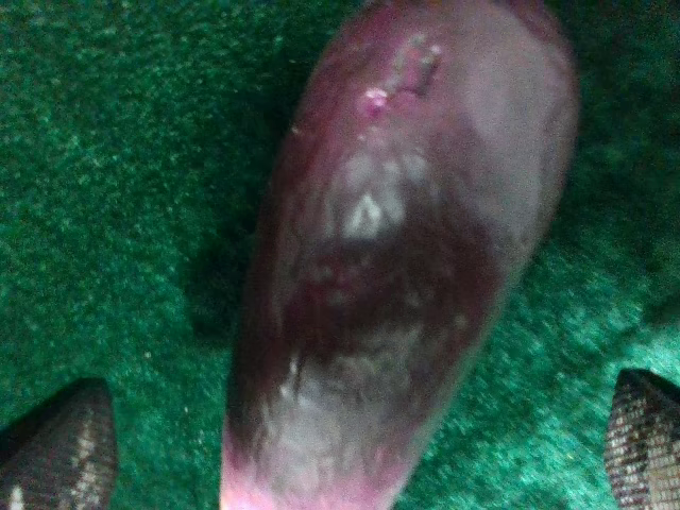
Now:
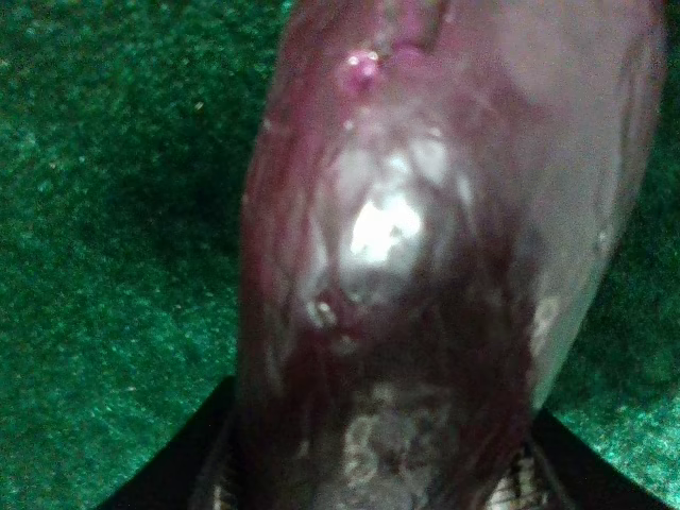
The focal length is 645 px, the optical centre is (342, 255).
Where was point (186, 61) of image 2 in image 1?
[201, 80]
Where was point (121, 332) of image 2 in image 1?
[140, 304]
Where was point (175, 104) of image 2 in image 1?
[191, 115]
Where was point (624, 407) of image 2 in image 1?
[562, 374]
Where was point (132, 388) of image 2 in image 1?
[147, 354]
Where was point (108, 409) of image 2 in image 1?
[127, 373]
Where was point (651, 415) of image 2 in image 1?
[586, 382]
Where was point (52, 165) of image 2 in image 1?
[90, 163]
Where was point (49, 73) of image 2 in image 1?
[92, 89]
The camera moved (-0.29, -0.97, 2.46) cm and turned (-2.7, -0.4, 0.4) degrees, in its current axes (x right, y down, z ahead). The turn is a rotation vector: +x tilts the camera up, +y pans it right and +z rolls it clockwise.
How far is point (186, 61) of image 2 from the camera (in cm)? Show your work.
Match in image 1: (201, 80)
Lens distortion: small
Corrected for the turn = (201, 80) rotated by (2.7, 0.4, -0.4) degrees = (202, 48)
Disparity in x = 202 - 186 = 16 px
Pixels from centre = 202 - 342 = -140 px
Depth = (focal length * move right - pixels from centre * move ahead) / disparity = (645 * (-0.29) - (-140) * 2.46) / 16 = (-187.05 - (-344.4)) / 16 = 157.35 / 16 = 9.8 cm
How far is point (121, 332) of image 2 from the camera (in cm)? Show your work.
Match in image 1: (140, 304)
Lens distortion: small
Corrected for the turn = (140, 304) rotated by (2.7, 0.4, -0.4) degrees = (146, 275)
Disparity in y = 275 - 332 = -57 px
Pixels from centre = 275 - 255 = 20 px
Depth = (focal length * move down - pixels from centre * move ahead) / disparity = (645 * (-0.97) - 20 * 2.46) / (-57) = (-625.65 - 49.2) / (-57) = -674.85 / (-57) = 11.8 cm
